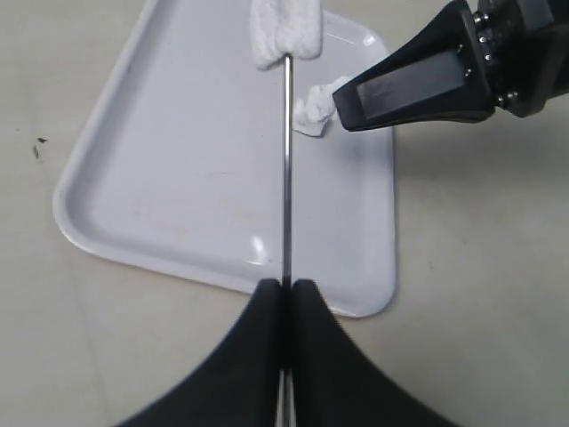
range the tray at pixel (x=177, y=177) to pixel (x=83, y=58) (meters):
0.094
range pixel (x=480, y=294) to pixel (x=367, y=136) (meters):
0.132
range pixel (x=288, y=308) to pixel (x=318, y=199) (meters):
0.186
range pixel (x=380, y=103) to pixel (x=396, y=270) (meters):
0.109
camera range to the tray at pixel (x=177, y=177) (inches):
10.1
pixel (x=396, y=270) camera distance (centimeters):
27.4
